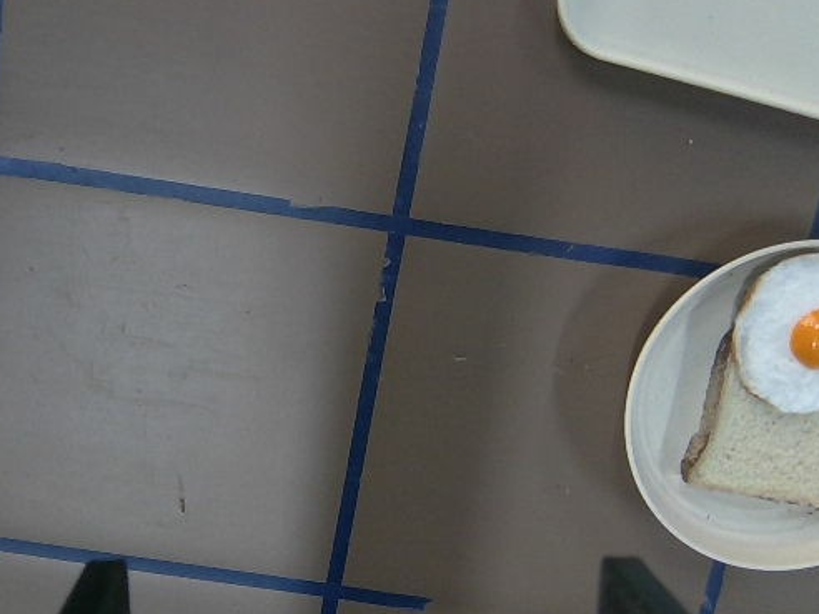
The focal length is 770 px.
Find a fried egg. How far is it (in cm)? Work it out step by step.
Location: (779, 326)
Edge pixels: (779, 263), (779, 410)
Size in pixels = 410 - 263 = 147 px
Real size: about 8.5 cm
Distance = focal length * real size / size in pixels = 770 * 8.5 / 147 = 44.5 cm
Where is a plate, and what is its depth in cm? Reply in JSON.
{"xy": [746, 531], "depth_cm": 47.3}
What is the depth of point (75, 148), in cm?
44.1
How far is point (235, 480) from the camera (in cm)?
48.1
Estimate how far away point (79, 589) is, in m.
0.13
